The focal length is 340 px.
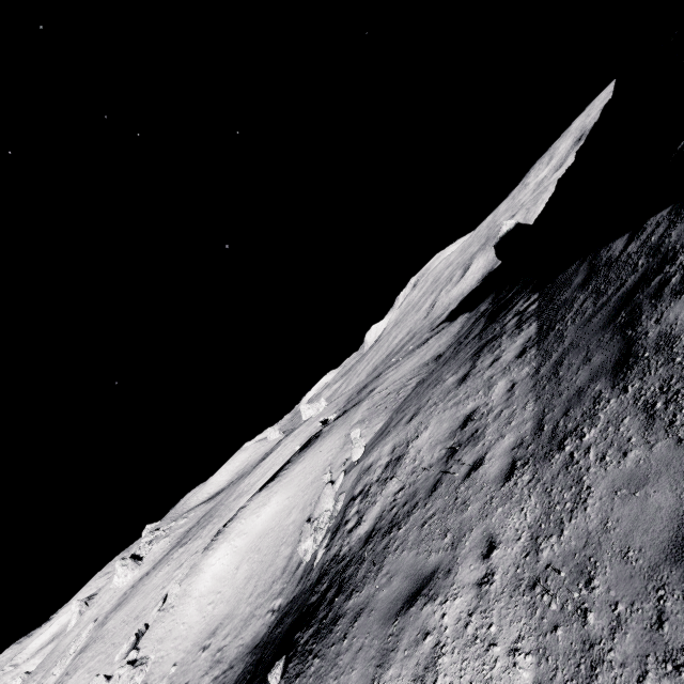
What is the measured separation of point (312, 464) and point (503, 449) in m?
13.1

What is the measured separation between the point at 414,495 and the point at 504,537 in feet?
11.1

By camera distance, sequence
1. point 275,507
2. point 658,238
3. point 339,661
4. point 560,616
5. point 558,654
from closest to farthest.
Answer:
point 558,654, point 560,616, point 339,661, point 658,238, point 275,507

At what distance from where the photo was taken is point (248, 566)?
14.9 meters

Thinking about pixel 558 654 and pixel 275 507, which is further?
pixel 275 507

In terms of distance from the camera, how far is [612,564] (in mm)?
3088

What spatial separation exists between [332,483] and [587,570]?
11.7 meters

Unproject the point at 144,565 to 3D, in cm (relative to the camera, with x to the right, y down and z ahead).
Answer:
(-2658, 3018, 4609)

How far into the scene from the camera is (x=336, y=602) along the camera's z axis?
6844 millimetres

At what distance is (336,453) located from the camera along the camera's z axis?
637 inches

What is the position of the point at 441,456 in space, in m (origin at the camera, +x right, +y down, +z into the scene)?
(2.34, 2.68, 7.99)

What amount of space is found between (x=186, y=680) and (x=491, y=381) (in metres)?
14.5

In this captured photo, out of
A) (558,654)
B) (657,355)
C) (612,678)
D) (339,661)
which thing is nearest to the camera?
(612,678)

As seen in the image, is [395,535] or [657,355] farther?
[395,535]

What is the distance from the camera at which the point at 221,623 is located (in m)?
13.3

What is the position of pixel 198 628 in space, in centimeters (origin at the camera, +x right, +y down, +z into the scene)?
(-609, 1215, 1448)

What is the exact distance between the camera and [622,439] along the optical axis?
3861mm

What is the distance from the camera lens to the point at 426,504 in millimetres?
6832

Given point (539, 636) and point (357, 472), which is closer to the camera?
point (539, 636)

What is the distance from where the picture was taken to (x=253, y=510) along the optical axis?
1898 centimetres

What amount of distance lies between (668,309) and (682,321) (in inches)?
17.2

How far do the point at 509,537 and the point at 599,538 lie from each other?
4.07ft

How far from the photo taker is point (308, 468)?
57.7ft
